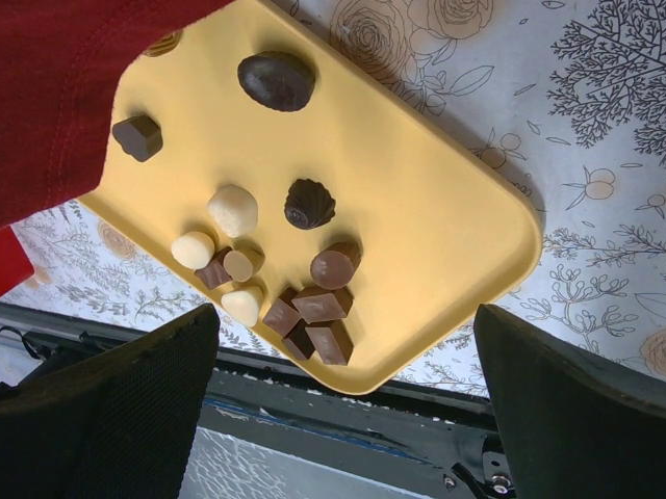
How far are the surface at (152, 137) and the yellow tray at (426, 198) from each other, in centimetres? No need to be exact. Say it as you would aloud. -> seventeen centimetres
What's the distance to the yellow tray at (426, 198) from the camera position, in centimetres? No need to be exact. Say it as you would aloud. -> twenty-three centimetres
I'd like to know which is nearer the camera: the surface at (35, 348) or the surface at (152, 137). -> the surface at (152, 137)
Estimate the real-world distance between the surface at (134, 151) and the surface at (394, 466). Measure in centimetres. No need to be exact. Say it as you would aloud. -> thirty-three centimetres
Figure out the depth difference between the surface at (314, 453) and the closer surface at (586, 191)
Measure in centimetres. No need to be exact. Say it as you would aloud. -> twenty-six centimetres
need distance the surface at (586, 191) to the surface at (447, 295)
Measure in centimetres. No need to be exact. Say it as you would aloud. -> ten centimetres
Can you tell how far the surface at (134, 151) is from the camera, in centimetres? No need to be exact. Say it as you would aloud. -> twenty-eight centimetres
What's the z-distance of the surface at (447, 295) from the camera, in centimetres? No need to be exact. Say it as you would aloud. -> twenty-six centimetres
